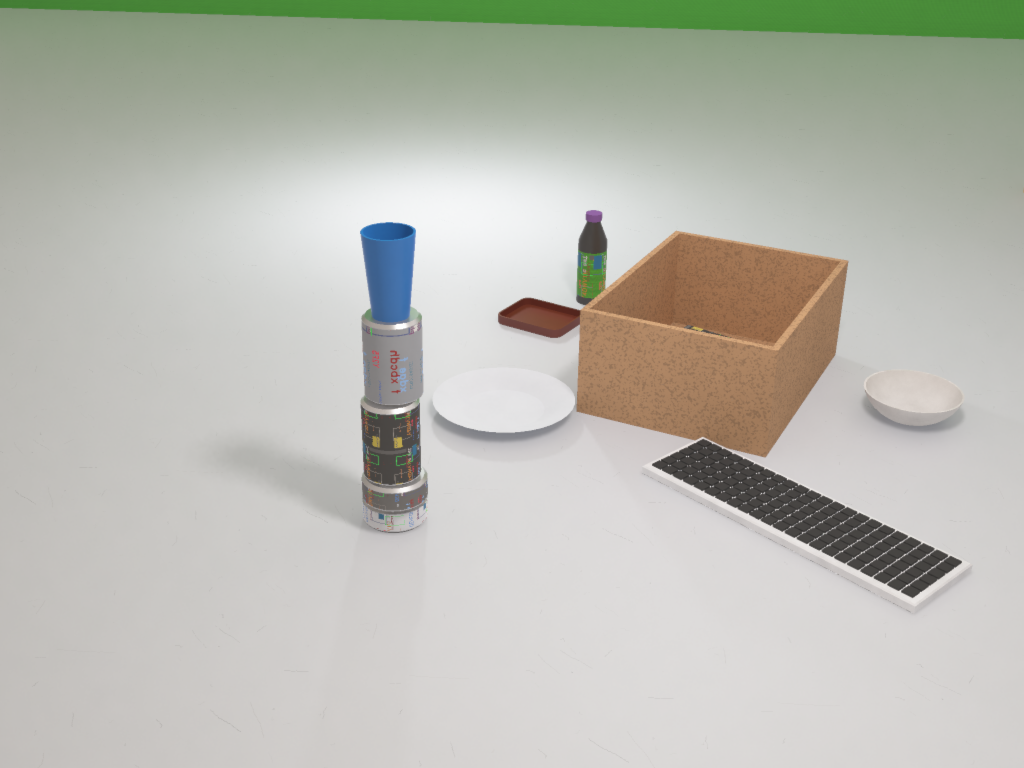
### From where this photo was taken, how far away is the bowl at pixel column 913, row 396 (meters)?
~1.98 m

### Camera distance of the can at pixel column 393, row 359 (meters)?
~1.53 m

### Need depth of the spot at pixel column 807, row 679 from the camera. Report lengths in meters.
~1.38 m

